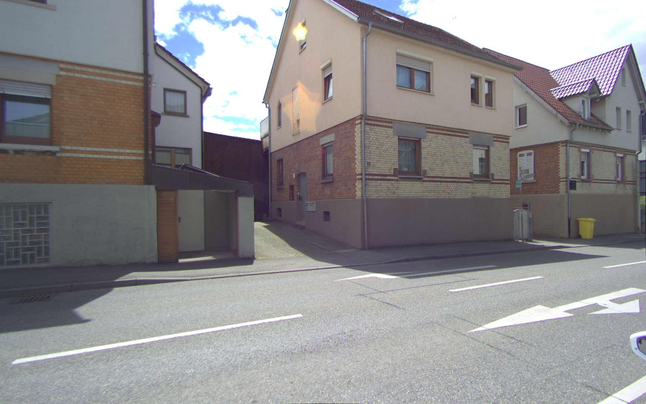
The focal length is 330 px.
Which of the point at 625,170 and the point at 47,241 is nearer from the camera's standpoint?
the point at 47,241

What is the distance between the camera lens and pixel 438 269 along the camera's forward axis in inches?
311

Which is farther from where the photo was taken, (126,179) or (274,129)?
(274,129)

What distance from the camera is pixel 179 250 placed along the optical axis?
10.4 meters

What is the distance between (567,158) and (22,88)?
74.6ft

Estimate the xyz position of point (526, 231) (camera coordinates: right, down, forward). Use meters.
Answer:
(9.89, 1.26, 16.28)

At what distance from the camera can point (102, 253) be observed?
7.77 m

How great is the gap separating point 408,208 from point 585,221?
39.8 feet

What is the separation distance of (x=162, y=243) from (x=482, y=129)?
13.3m

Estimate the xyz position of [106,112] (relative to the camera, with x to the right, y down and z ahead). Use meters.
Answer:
(-5.21, -2.10, 7.88)

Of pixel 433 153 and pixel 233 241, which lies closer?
pixel 233 241

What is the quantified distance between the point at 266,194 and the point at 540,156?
16287 mm

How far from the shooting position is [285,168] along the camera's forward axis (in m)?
17.2

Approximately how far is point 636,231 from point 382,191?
62.0ft

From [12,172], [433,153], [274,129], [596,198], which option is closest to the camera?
[12,172]

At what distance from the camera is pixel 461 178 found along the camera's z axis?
45.9 feet

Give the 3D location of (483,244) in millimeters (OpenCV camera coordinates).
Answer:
(5972, 1456, 12480)

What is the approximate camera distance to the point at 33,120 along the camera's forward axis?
7478 mm

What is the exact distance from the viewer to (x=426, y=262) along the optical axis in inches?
355

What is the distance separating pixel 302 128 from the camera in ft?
50.0

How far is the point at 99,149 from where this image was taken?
307 inches

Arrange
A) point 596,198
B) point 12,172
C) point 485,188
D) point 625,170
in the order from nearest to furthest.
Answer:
point 12,172, point 485,188, point 596,198, point 625,170

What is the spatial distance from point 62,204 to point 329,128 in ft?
28.9
